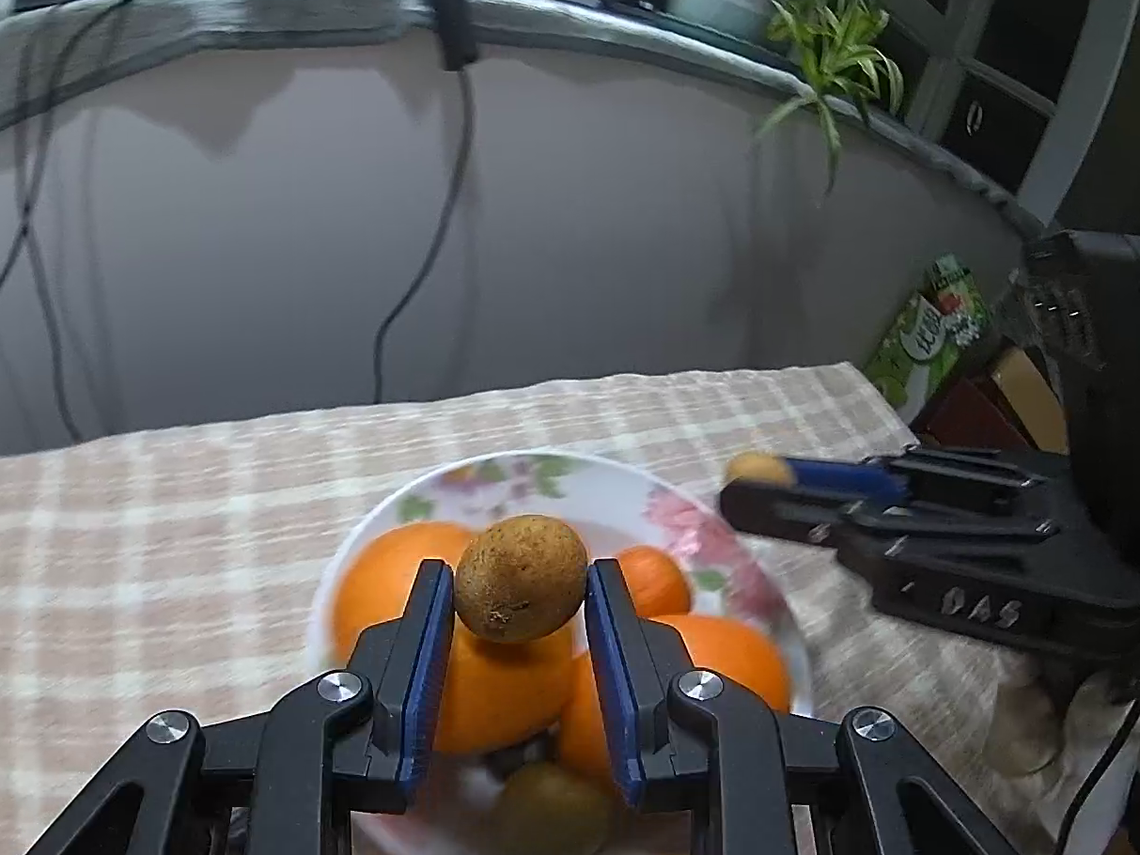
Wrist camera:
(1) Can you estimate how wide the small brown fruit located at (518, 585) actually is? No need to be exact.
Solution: The estimated width of the small brown fruit located at (518, 585) is 27 mm.
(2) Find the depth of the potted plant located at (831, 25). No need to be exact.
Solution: From the lens, the potted plant located at (831, 25) is about 272 mm away.
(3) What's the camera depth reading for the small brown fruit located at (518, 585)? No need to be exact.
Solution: The range from the camera to the small brown fruit located at (518, 585) is 112 mm.
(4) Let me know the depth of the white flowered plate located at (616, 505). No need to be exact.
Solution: The distance from the camera to the white flowered plate located at (616, 505) is 238 mm.
